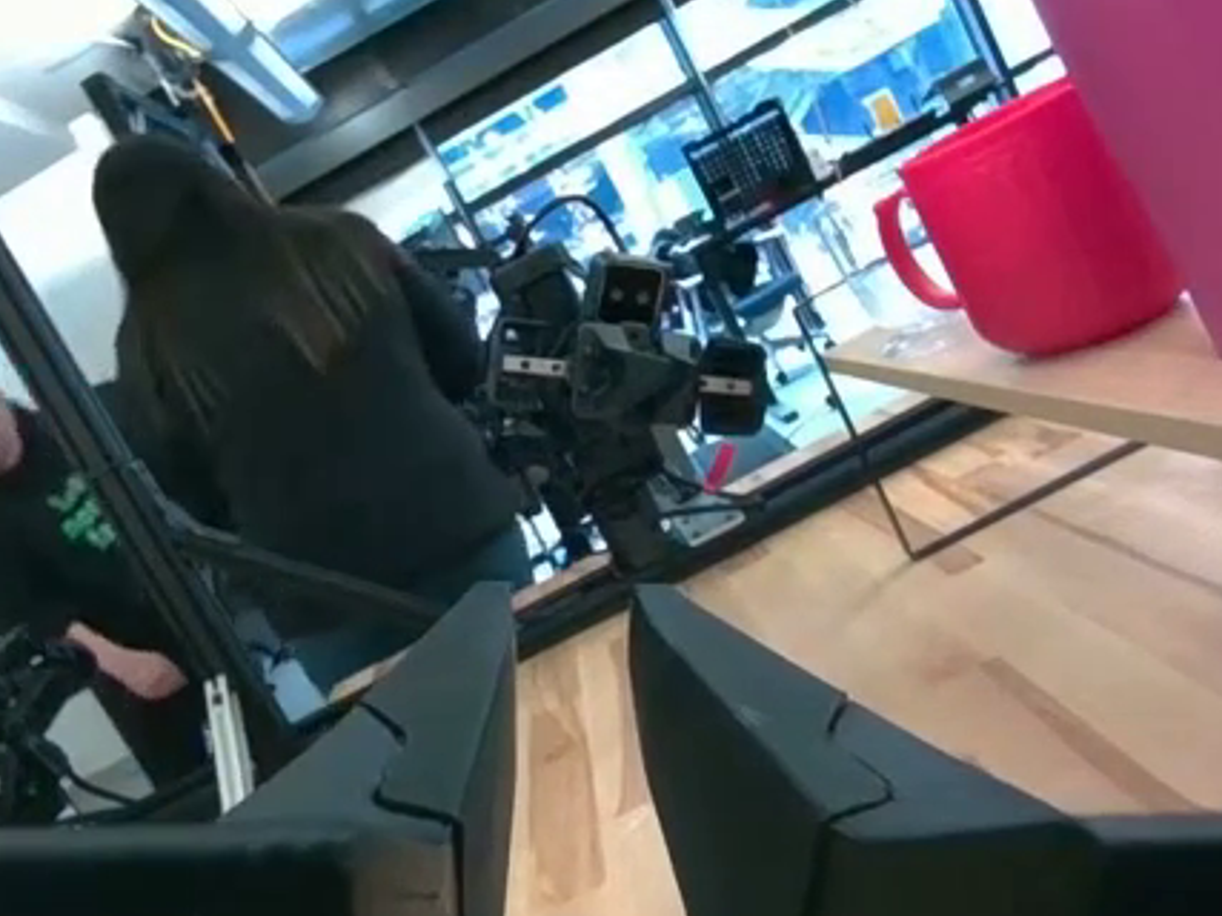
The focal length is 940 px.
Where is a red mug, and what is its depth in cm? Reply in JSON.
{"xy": [1020, 193], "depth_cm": 32.4}
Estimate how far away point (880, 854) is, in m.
0.056
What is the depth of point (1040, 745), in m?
0.389
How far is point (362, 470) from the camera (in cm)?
81.0
